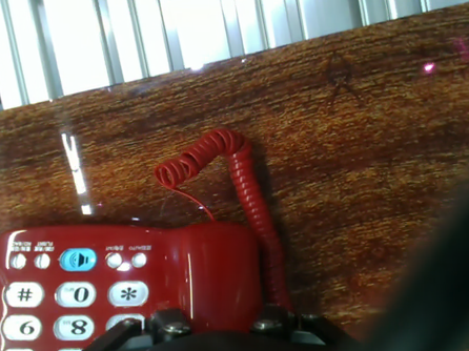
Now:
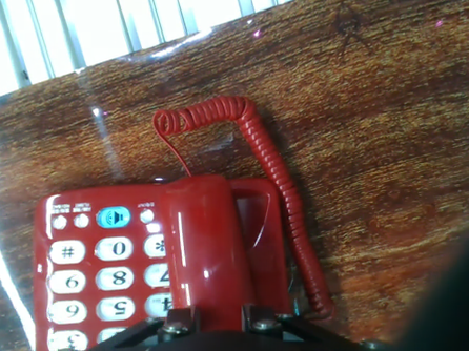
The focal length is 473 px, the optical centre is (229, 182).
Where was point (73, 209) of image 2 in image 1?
[34, 248]
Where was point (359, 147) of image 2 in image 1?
[344, 200]
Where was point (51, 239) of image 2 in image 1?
[7, 278]
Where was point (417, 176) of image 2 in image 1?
[403, 234]
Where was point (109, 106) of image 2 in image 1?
[84, 139]
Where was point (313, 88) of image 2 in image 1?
[300, 136]
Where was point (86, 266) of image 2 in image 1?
[44, 312]
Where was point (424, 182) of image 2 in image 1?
[409, 242]
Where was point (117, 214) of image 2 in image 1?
[82, 257]
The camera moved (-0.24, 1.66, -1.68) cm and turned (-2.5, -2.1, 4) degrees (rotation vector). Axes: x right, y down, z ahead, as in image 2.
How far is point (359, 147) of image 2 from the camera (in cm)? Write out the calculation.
In image 1: (344, 200)
Lens distortion: small
Without the rotation = (344, 200) rotated by (2.5, 2.1, -4) degrees = (363, 171)
Shift in y = 171 - 147 = 24 px
Pixels from centre = 171 - 182 = -11 px
Depth = (focal length · move down - pixels from centre · move ahead) / shift = (473 · 1.66 - (-11) · (-1.68)) / 24 = (785.18 - 18.48) / 24 = 766.7 / 24 = 31.9 cm
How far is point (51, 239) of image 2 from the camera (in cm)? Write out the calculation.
In image 1: (7, 278)
Lens distortion: small
Without the rotation = (7, 278) rotated by (2.5, 2.1, -4) degrees = (36, 270)
Shift in y = 270 - 239 = 31 px
Pixels from centre = 270 - 182 = 88 px
Depth = (focal length · move down - pixels from centre · move ahead) / shift = (473 · 1.66 - 88 · (-1.68)) / 31 = (785.18 - (-147.84)) / 31 = 933.02 / 31 = 30.1 cm
